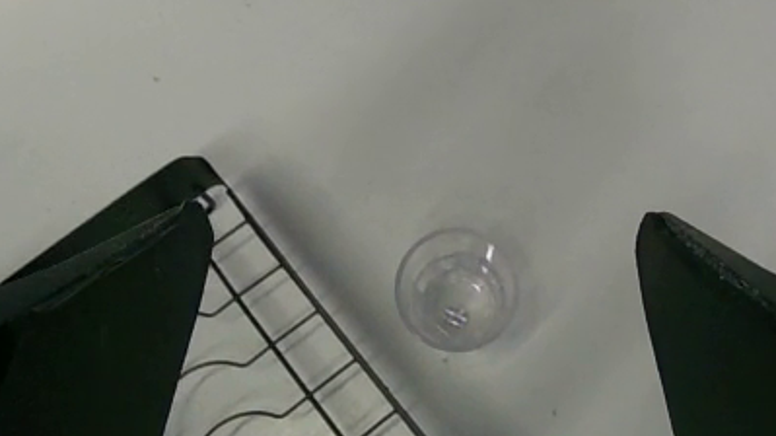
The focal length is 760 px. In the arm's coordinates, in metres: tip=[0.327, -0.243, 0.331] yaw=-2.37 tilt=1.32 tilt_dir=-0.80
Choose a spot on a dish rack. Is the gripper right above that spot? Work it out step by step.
Dish rack: at (286, 427)
Where the gripper would land: (453, 399)
Offset right in the picture ≈ -0.094 m
Offset up in the picture ≈ -0.016 m
Picture right, in the arm's axes = (cos(yaw), sin(yaw)) = (cos(-2.37), sin(-2.37)) = (-0.717, -0.697)
Picture up, in the arm's axes = (-sin(yaw), cos(yaw)) = (0.697, -0.717)
Move = offset right × picture right + offset up × picture up = -0.094 × (-0.717, -0.697) + (-0.016) × (0.697, -0.717) = (0.056, 0.077) m
Target = tip + move = (0.327, -0.243) + (0.056, 0.077) = (0.383, -0.166) m
Distance to move = √(0.056² + 0.077²) = 0.095 m
Lined up (within 0.02 m)? 0.095 ≥ 0.02, so no
